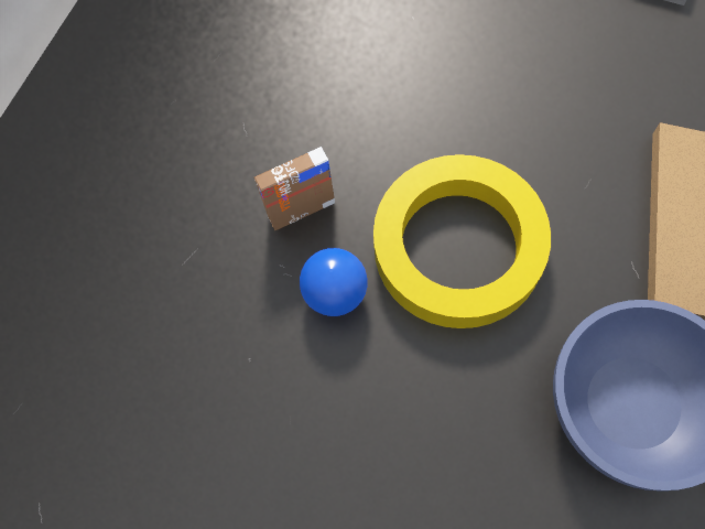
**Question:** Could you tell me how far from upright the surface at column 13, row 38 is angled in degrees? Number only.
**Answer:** 0

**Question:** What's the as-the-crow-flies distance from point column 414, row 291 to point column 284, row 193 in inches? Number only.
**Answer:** 4.0

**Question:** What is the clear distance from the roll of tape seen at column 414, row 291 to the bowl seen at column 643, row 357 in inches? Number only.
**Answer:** 1.4

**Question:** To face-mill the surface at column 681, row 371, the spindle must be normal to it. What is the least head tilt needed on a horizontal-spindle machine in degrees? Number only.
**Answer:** 56

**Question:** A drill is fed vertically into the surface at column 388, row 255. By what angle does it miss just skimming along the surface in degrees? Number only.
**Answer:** 90

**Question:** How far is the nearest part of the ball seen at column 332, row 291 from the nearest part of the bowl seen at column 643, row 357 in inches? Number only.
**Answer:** 4.8

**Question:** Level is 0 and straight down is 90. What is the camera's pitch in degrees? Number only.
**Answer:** 69

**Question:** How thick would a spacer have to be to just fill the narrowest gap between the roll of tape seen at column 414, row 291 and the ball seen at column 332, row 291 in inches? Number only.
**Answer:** 0.4

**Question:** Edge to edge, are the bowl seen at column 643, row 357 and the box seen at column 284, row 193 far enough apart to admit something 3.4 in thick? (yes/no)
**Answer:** yes

